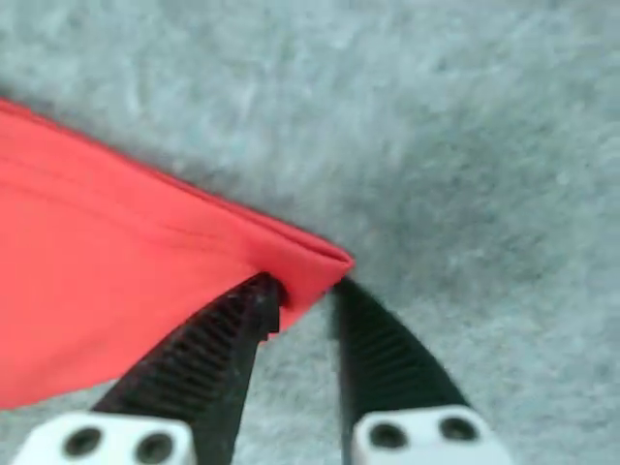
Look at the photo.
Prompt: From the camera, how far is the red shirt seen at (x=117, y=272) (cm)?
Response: 12

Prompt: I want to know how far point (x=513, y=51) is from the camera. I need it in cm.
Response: 8

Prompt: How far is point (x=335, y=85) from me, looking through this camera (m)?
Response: 0.09

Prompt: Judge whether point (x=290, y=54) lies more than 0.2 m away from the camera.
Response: no

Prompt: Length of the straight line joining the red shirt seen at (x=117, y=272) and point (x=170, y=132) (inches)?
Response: 2

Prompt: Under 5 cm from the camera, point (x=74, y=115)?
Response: no

